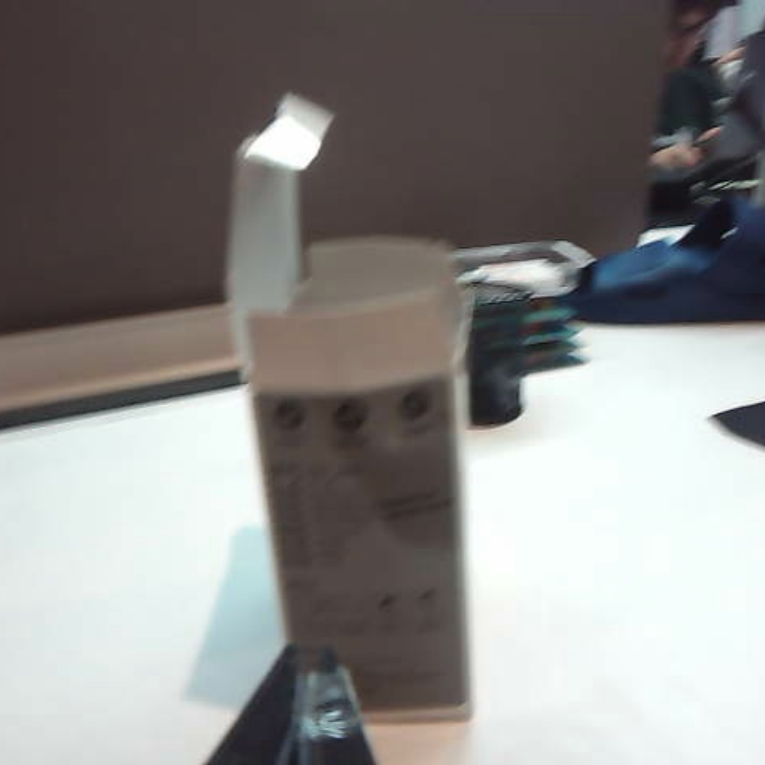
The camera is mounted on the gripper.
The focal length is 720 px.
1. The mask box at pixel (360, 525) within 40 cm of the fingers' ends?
Yes
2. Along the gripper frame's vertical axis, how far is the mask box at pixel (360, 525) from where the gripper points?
10.3 cm down
